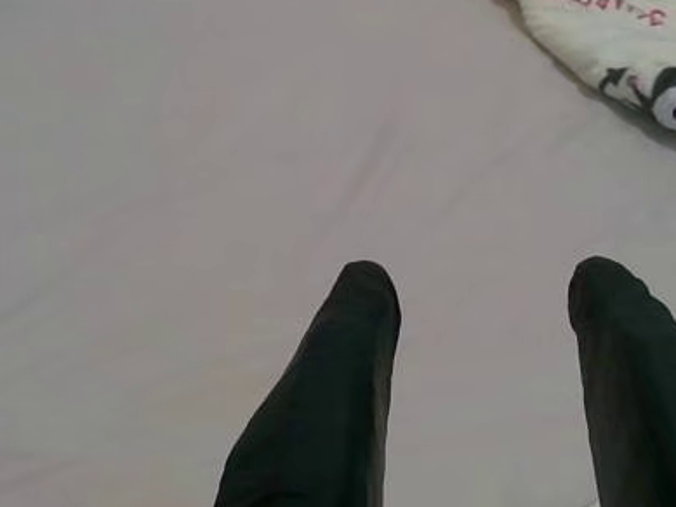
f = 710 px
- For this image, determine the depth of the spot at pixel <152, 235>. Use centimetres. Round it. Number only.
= 55
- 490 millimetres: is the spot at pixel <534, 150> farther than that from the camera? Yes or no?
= yes
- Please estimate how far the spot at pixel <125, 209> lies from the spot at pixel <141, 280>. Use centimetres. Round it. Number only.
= 7
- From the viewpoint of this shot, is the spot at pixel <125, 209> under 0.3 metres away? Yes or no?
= no
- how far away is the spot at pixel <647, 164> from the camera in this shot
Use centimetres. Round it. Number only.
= 62
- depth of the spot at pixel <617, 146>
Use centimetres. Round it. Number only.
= 63
